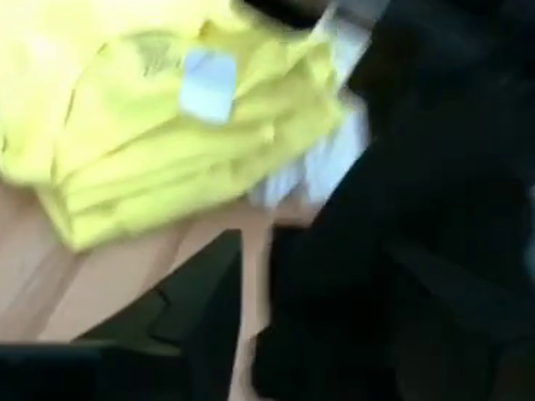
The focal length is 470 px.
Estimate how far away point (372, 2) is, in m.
0.155
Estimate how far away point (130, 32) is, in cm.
32.8
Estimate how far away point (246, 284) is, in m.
0.322
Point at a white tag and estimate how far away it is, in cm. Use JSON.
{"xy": [208, 84], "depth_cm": 29.9}
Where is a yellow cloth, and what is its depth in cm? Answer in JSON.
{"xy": [83, 31], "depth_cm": 32.0}
